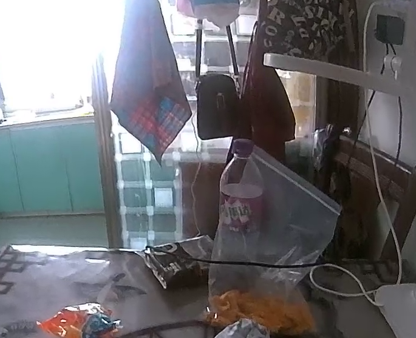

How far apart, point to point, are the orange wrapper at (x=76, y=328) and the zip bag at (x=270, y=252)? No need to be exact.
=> 30 centimeters.
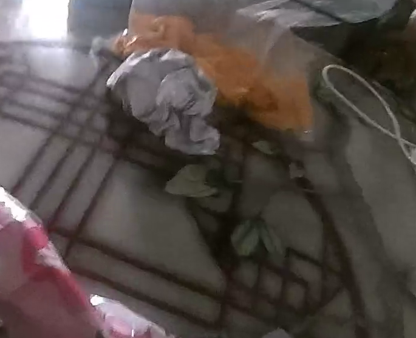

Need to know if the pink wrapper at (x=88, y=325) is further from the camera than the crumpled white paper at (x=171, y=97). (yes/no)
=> No.
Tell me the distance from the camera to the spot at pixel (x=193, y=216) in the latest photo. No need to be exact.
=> 21 centimeters.
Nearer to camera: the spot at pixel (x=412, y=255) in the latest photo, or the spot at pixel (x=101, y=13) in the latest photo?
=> The spot at pixel (x=412, y=255) in the latest photo.
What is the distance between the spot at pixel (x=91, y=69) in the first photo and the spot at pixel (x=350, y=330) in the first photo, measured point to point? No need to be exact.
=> 97 centimeters.
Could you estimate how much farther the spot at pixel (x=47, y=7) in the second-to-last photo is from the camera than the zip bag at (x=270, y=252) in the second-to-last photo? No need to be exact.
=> 216 centimeters.
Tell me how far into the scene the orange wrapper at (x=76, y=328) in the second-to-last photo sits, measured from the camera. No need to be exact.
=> 42 centimeters.
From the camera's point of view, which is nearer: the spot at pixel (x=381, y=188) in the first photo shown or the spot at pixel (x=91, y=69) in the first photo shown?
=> The spot at pixel (x=381, y=188) in the first photo shown.
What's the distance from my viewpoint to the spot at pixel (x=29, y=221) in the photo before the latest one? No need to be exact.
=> 258 centimeters.
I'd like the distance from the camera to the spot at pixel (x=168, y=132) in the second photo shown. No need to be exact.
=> 23 centimeters.
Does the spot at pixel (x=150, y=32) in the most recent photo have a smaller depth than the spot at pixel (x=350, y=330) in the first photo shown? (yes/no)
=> Yes.
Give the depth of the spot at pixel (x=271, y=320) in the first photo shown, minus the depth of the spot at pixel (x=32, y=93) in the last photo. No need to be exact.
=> 25 centimeters.
